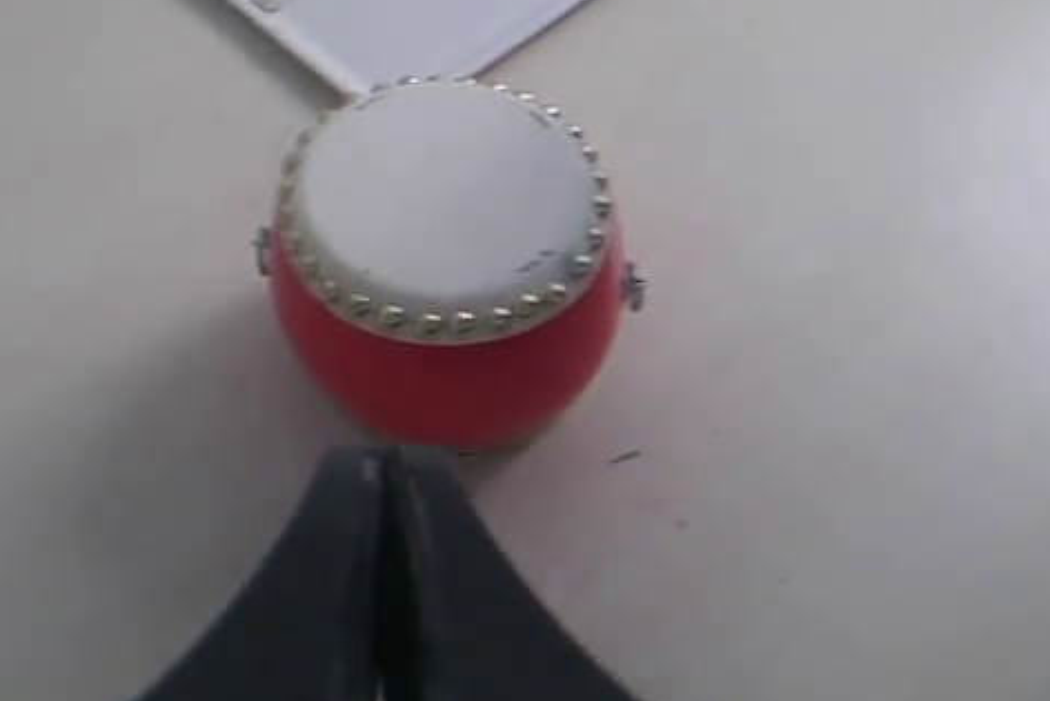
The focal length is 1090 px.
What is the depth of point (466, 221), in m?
0.381
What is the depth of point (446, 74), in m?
0.566
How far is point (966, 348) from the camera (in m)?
0.460
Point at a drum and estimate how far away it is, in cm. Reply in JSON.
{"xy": [454, 279], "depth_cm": 36.7}
